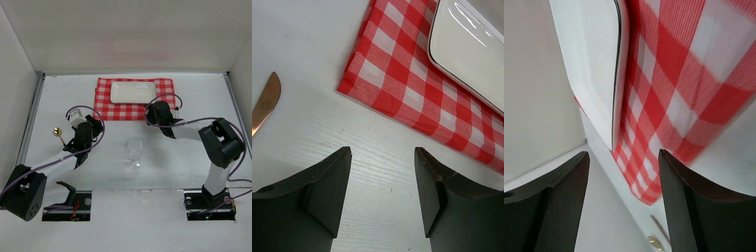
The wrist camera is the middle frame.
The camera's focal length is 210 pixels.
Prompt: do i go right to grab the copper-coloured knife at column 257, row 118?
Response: No.

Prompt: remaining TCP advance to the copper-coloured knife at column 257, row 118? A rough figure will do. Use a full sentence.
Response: The gripper's remaining advance to be level with the copper-coloured knife at column 257, row 118 is 0.04 m.

